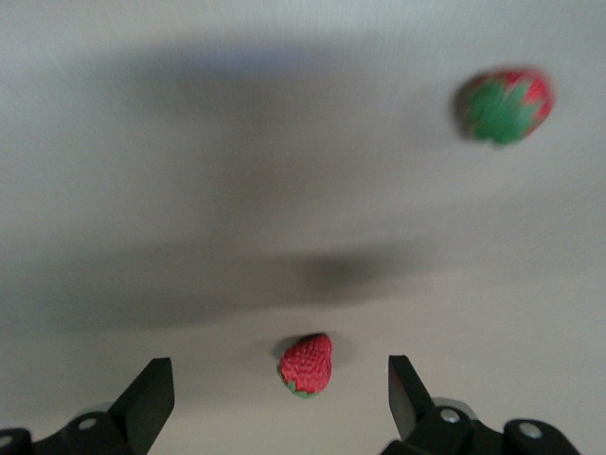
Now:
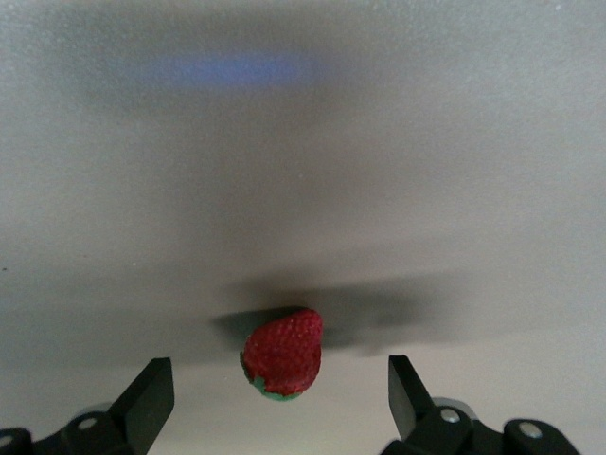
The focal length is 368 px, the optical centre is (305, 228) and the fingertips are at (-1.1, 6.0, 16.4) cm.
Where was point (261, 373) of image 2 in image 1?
[293, 379]
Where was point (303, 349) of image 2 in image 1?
[320, 363]
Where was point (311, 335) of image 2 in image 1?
[325, 353]
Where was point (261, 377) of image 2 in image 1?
[293, 381]
